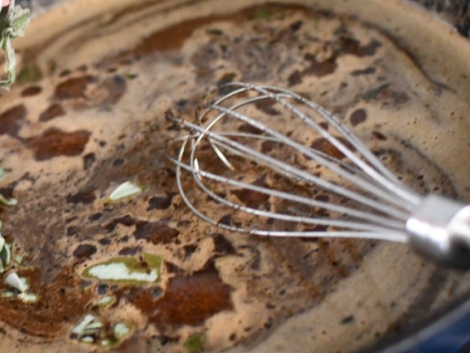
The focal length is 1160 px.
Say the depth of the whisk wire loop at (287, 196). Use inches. 17.1 inches.
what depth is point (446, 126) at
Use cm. 47.9 centimeters.
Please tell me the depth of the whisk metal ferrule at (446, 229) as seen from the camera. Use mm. 358 millimeters.
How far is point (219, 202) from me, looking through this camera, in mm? 466 millimeters.
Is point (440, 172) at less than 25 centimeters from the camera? No.
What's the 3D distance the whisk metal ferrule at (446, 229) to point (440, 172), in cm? 10.8 centimeters.
